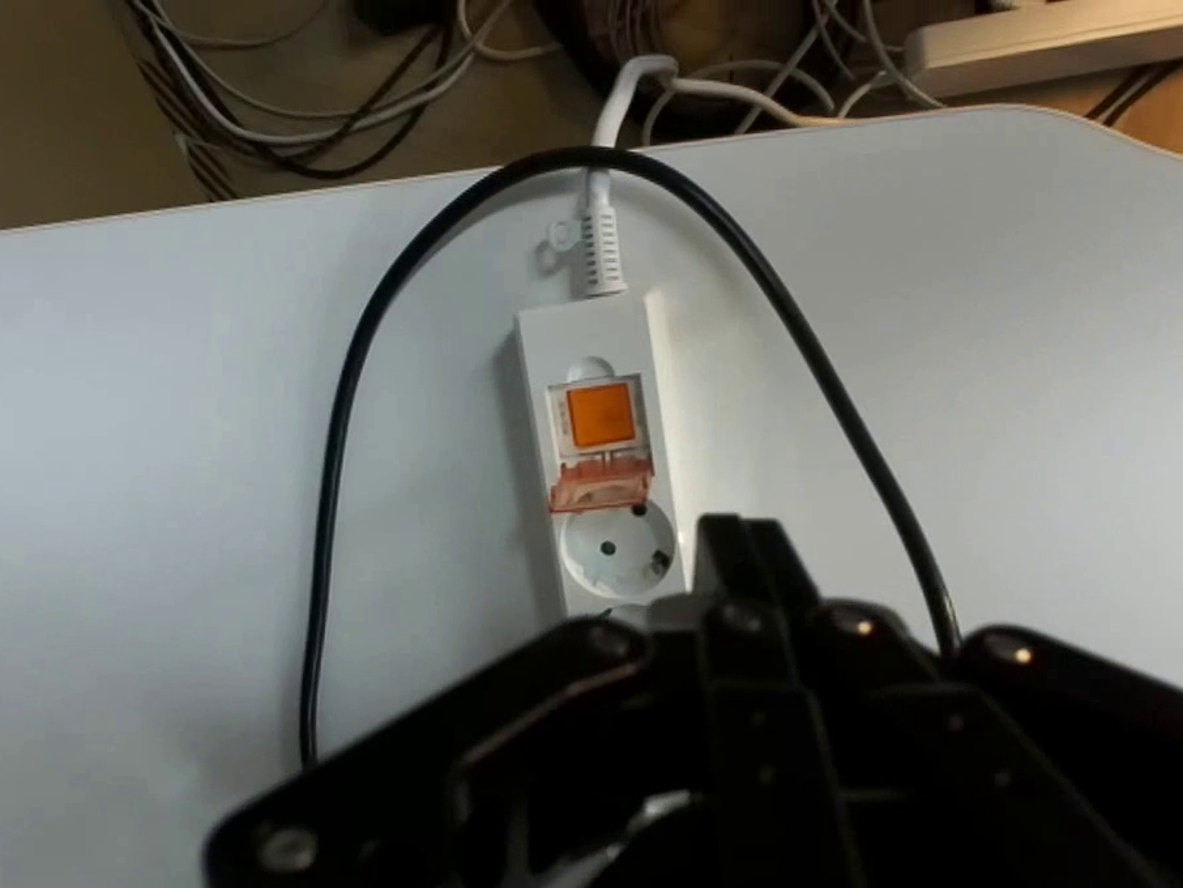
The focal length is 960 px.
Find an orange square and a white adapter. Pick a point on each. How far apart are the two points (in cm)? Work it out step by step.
Orange square: pixel (598, 406), depth ≈ 32.4 cm
White adapter: pixel (593, 341), depth ≈ 31.7 cm
Gap across the image ≈ 2.1 cm
Depth gap = 32.4 - 31.7 = 0.7 cm
Straight-line distance = sqrt(gap across the image^2 + depth gap^2) = sqrt(2.1^2 + 0.7^2) = 2.2 cm
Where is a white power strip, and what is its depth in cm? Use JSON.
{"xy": [1033, 43], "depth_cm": 88.6}
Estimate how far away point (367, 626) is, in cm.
39.8
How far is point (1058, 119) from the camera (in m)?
0.314
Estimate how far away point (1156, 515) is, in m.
0.333
